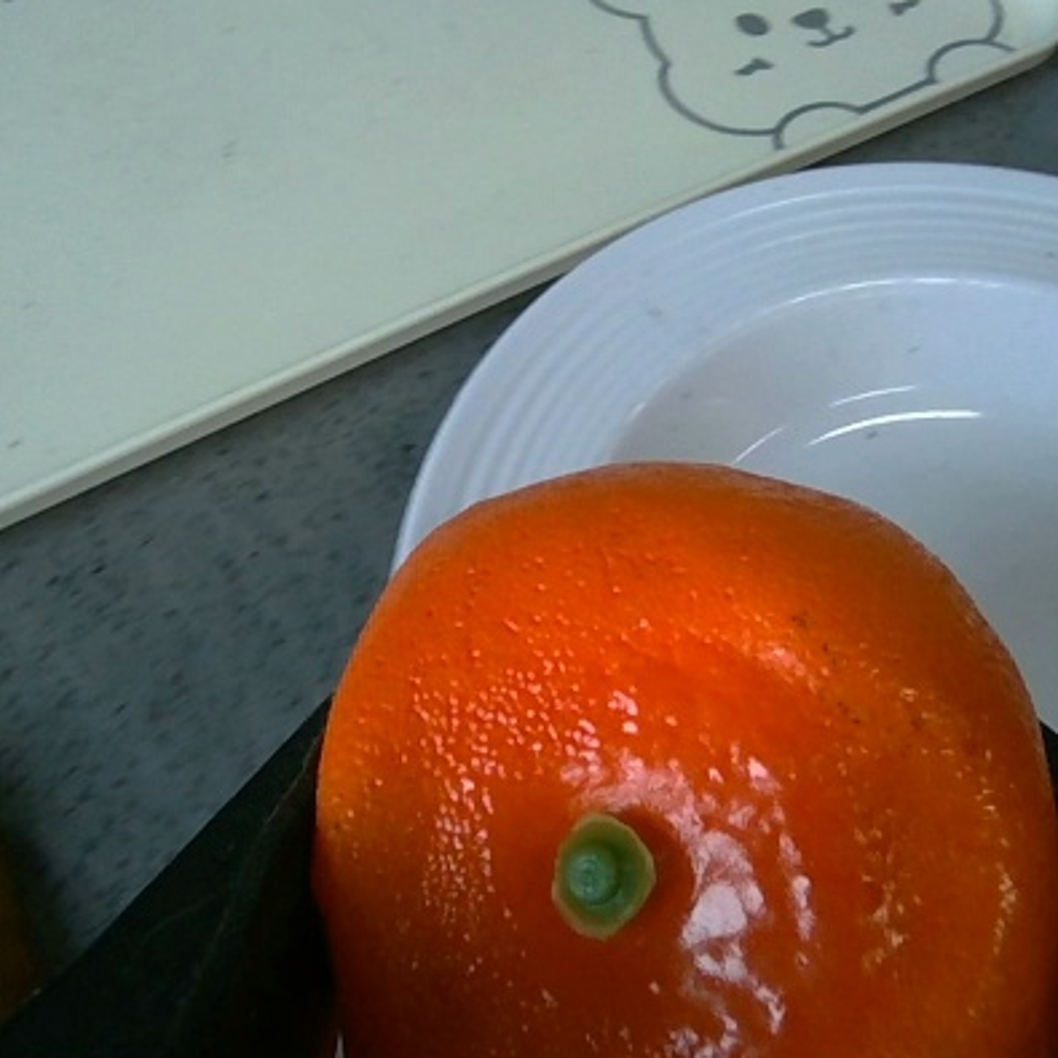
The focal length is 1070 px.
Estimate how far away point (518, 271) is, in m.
0.24
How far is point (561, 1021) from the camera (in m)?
0.07
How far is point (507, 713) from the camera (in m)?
0.07
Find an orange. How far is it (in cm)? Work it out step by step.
Location: (695, 783)
Endpoints: (317, 798), (1053, 798)
Apparent size = 1053 - 317 = 736 px
Actual size: about 5.3 cm
Depth = focal length * actual size / apparent size = 1070 * 5.3 / 736 = 7.7 cm
